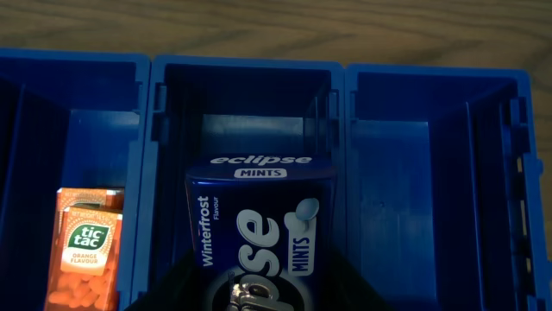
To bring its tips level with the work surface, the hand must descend 120 mm.
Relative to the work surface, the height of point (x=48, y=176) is 30 mm.
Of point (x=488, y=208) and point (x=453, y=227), point (x=488, y=208) is higher.
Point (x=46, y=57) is 80 mm above the work surface.
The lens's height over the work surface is 223 mm.
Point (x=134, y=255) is 88 mm above the work surface.
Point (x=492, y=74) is 84 mm above the work surface.
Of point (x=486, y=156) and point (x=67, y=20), point (x=486, y=156) is higher.
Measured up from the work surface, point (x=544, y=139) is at 0 mm.
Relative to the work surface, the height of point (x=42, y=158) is 38 mm.
